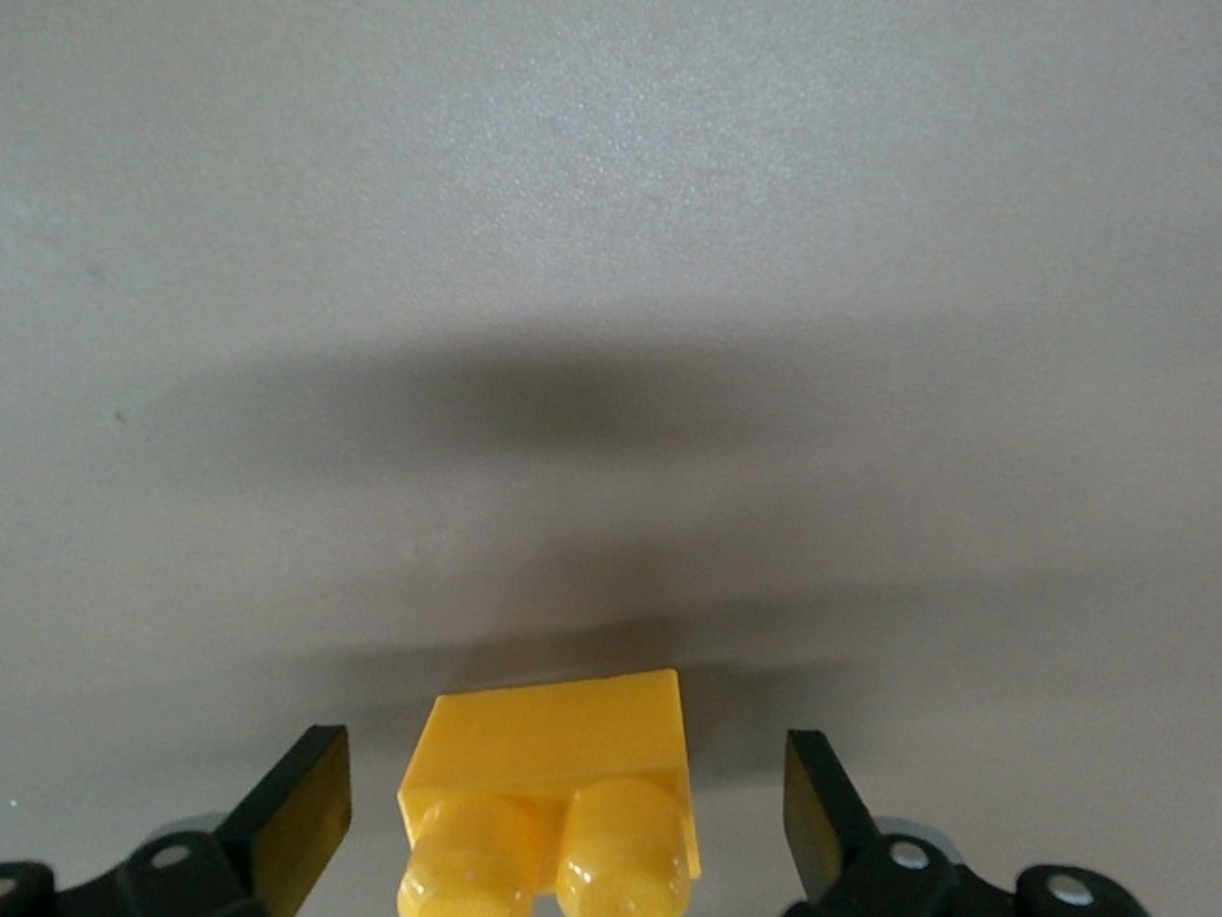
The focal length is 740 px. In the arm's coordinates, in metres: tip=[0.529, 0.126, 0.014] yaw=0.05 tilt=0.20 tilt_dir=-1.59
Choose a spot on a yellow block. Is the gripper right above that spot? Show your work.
Yellow block: pixel (554, 799)
Where the gripper would land: (570, 746)
Offset right in the image: about -0.002 m
Offset up in the image: about -0.006 m
Image right, in the arm's axes = (cos(yaw), sin(yaw)) = (cos(0.05), sin(0.05)) = (0.999, 0.050)
Image up, in the arm's axes = (-sin(yaw), cos(yaw)) = (-0.050, 0.999)
Move = offset right * image right + offset up * image up = -0.002 * (0.999, 0.050) + (-0.006) * (-0.050, 0.999) = (-0.002, -0.006) m
Goal = tip + move = (0.529, 0.126) + (-0.002, -0.006) = (0.527, 0.120) m
Length of the move = sqrt((-0.002)^2 + (-0.006)^2) = 0.006 m
Lined up (within 0.02 m)? 0.006 < 0.02, so yes
